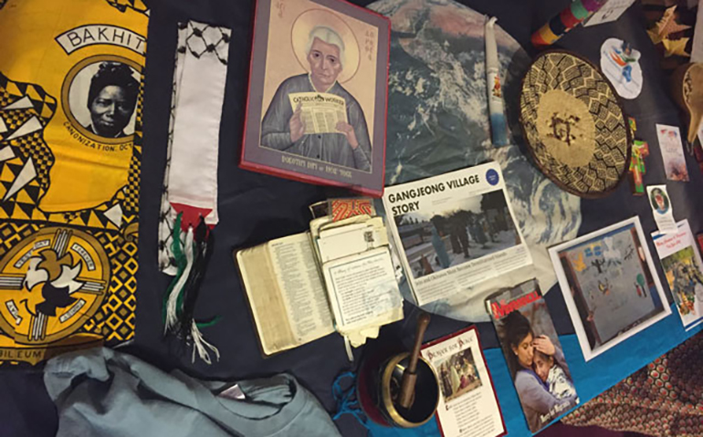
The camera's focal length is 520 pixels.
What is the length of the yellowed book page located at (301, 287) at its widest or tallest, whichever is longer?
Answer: around 0.160 metres
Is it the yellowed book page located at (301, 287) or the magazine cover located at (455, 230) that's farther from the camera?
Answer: the magazine cover
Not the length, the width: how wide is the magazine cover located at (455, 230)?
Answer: around 0.212 metres
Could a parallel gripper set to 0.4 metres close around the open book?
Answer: yes
